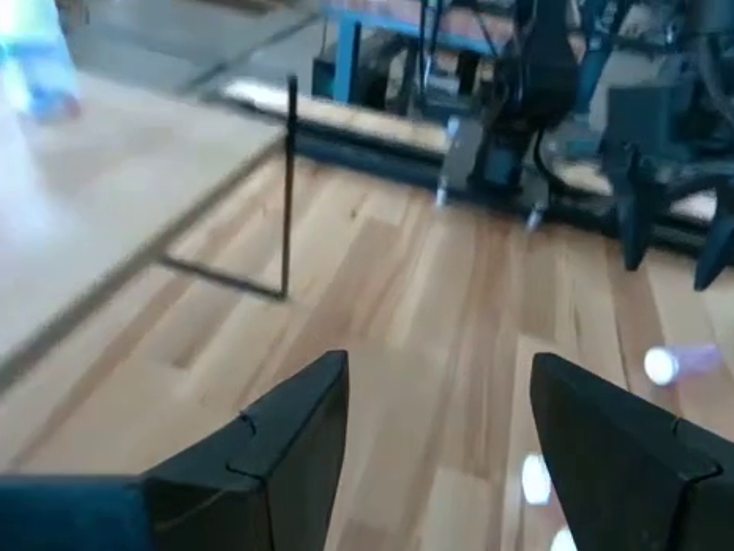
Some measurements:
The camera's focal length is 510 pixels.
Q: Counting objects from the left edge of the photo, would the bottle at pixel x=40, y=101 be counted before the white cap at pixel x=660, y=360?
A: yes
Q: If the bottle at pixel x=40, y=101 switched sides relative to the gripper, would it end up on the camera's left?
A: no
